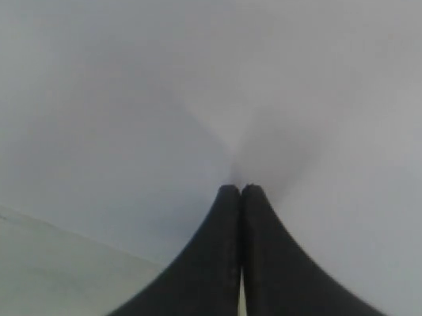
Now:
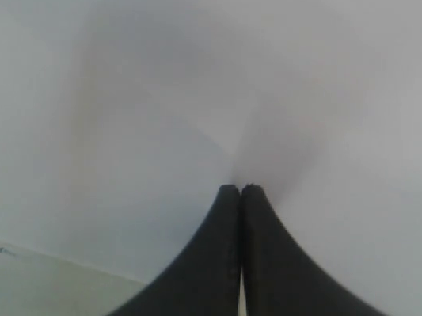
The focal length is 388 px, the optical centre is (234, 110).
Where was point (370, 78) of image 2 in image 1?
[371, 70]
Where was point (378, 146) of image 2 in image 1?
[371, 139]
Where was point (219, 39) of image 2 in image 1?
[227, 15]
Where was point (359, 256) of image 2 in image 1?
[342, 245]
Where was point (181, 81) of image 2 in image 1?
[185, 55]
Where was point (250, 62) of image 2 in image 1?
[256, 42]
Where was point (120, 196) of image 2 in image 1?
[114, 167]
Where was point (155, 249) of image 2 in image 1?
[145, 224]
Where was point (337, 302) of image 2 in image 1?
on the gripper
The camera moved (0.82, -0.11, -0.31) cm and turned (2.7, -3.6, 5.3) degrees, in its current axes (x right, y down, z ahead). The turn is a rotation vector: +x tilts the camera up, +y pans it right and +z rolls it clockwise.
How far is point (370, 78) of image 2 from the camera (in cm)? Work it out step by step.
In image 1: (371, 70)
Lens distortion: small
Corrected for the turn = (371, 70) rotated by (-2.7, 3.6, -5.3) degrees = (395, 74)
Disparity in x = 395 − 370 = 25 px
Pixels from centre = 395 − 234 = 161 px
Depth = (focal length × move right − pixels from centre × move ahead) ÷ disparity = (388 × 0.82 − 161 × (-0.31)) ÷ 25 = (318.16 − (-49.91)) ÷ 25 = 368.07 ÷ 25 = 14.7 cm
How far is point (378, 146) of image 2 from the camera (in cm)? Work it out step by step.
In image 1: (371, 139)
Lens distortion: small
Corrected for the turn = (371, 139) rotated by (-2.7, 3.6, -5.3) degrees = (403, 144)
Disparity in x = 403 − 378 = 25 px
Pixels from centre = 403 − 234 = 169 px
Depth = (focal length × move right − pixels from centre × move ahead) ÷ disparity = (388 × 0.82 − 169 × (-0.31)) ÷ 25 = (318.16 − (-52.39)) ÷ 25 = 370.55 ÷ 25 = 14.8 cm
